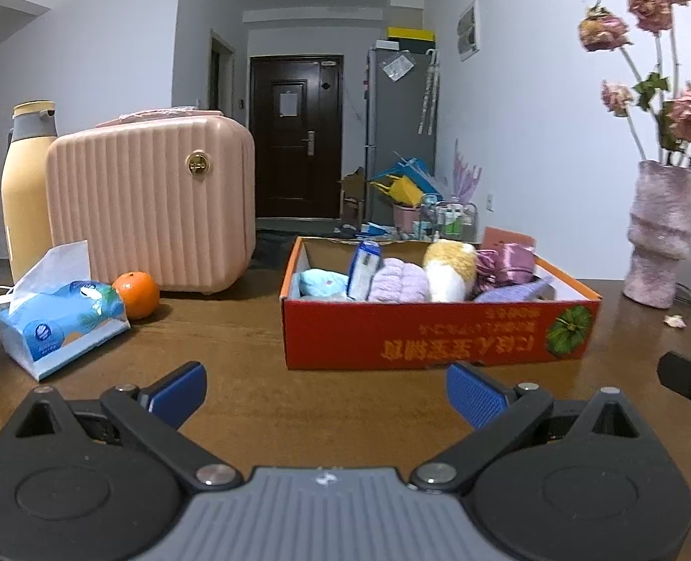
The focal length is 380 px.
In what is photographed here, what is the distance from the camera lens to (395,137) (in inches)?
114.10

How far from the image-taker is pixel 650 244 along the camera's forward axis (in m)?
0.475

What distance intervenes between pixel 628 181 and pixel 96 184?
3.922ft

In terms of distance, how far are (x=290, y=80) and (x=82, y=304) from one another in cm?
477.8

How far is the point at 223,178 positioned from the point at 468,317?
1.053ft

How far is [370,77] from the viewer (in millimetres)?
2735

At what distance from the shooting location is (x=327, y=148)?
4656 millimetres

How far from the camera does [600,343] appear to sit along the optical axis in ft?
1.290

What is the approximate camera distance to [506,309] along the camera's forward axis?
0.329 meters

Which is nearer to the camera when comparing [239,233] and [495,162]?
[239,233]

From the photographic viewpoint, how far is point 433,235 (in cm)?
213.6

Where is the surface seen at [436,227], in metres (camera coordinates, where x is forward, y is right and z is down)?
(2.079, 0.513, -0.297)

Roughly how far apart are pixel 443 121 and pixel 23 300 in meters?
2.874

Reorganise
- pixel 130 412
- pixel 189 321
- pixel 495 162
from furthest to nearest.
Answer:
pixel 495 162
pixel 189 321
pixel 130 412

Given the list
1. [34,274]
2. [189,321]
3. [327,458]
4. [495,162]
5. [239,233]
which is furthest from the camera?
[495,162]

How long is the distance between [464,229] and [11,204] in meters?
2.045

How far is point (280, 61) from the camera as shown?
4214 mm

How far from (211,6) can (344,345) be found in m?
3.730

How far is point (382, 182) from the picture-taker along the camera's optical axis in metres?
2.862

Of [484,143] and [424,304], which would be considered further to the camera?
[484,143]

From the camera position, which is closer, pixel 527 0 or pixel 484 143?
pixel 527 0

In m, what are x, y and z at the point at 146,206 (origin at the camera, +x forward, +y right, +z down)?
(0.433, -0.257, -0.095)

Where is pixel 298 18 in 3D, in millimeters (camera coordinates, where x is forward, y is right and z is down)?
(3784, -535, -3198)
